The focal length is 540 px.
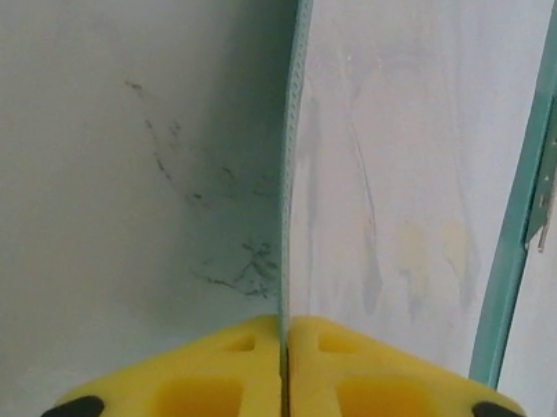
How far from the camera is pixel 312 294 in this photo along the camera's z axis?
14.5 cm

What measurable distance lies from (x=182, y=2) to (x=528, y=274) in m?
0.305

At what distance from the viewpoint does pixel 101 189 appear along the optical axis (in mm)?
95

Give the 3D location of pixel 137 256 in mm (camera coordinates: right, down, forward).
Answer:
(-26, 9, 103)

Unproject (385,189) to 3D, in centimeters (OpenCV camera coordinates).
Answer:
(3.5, -0.6, 17.6)

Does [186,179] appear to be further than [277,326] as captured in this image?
Yes

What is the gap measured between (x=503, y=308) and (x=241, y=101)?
0.787 ft

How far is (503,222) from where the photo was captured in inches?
11.25

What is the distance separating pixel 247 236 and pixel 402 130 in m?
0.078

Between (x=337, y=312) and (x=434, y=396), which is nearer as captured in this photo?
(x=434, y=396)

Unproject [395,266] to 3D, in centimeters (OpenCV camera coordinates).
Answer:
(4.0, 2.0, 18.9)

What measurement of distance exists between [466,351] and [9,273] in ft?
0.748

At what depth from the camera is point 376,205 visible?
0.564 feet

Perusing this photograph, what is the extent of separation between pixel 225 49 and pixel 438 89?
0.112m

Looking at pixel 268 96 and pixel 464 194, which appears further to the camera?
pixel 464 194

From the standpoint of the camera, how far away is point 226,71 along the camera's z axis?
11.3 centimetres

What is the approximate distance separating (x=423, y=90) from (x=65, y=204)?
0.137 metres

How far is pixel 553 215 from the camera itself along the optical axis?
1.221ft

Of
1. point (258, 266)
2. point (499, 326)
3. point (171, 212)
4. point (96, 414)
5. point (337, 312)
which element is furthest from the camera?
point (499, 326)

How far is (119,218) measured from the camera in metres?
0.099

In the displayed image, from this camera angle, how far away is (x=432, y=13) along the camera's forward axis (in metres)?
0.187

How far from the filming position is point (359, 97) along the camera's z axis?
0.512 ft

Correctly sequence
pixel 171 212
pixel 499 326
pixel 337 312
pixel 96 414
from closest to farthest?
pixel 96 414, pixel 171 212, pixel 337 312, pixel 499 326
